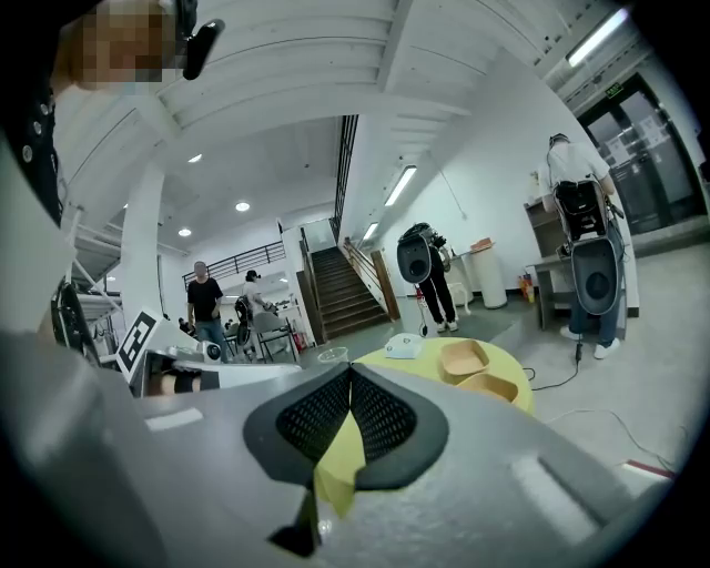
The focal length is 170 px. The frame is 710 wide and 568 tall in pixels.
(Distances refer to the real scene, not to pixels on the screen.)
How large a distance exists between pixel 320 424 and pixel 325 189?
7579 mm

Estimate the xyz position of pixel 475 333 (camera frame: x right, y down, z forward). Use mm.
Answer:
(1158, 479, 1314)

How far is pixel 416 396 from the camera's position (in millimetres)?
70

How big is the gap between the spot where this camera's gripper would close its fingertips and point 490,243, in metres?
2.278

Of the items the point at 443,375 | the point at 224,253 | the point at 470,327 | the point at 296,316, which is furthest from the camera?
the point at 224,253

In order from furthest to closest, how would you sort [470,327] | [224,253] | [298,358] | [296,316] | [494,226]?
[224,253]
[296,316]
[298,358]
[494,226]
[470,327]

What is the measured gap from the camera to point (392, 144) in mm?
2043

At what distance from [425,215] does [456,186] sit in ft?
3.080

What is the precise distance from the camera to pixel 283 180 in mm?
5586

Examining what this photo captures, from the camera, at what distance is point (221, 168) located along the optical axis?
387.6cm

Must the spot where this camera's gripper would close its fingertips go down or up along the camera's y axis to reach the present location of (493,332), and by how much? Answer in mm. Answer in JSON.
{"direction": "down", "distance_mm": 389}

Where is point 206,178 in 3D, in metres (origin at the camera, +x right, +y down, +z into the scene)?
(-4.637, -3.353, 3.891)

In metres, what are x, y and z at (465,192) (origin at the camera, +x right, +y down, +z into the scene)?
(1.662, -1.298, 1.987)

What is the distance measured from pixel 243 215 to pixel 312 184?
3.129 meters

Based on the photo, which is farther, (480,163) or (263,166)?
(263,166)

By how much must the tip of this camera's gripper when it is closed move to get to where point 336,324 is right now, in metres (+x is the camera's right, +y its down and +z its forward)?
(-0.254, 0.740, 2.943)

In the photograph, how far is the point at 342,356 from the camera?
470mm

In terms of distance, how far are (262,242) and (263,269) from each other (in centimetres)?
117.8

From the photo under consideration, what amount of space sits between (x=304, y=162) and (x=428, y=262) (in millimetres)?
5991

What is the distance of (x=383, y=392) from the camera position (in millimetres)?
77

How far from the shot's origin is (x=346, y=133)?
2429 millimetres

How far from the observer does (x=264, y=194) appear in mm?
5904

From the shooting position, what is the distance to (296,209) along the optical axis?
647.2cm

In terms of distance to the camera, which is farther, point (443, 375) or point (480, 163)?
point (480, 163)

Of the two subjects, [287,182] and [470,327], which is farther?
[287,182]

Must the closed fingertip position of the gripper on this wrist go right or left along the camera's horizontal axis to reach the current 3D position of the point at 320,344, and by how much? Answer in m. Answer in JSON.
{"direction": "left", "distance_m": 0.499}

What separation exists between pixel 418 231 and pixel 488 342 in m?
1.186
